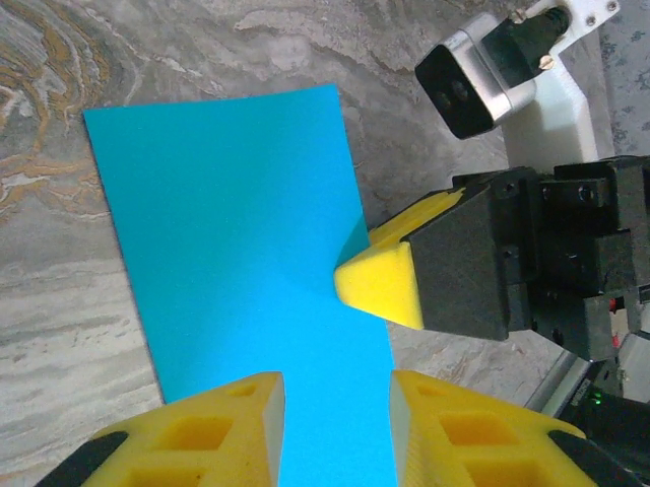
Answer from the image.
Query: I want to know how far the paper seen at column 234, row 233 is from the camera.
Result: 15.6 cm
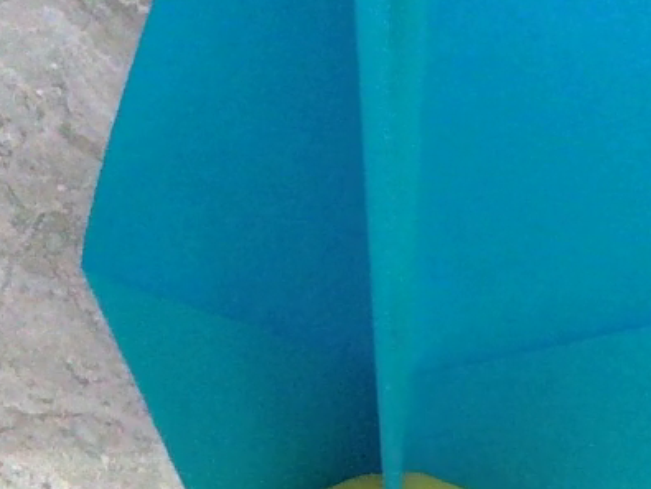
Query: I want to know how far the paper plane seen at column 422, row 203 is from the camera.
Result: 8.3 cm
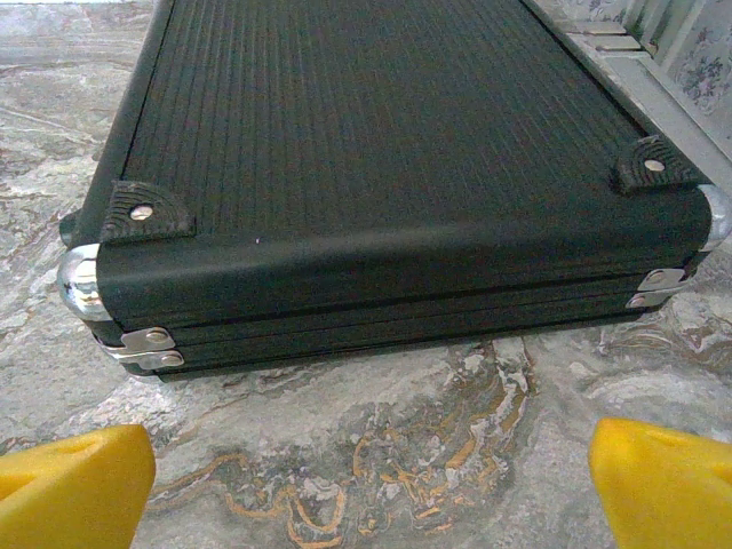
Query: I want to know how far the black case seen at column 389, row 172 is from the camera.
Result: 14.6 cm
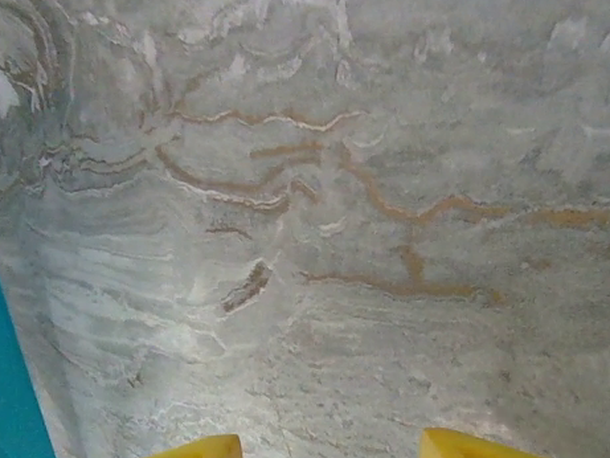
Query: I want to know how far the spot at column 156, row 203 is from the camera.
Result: 15.9 cm
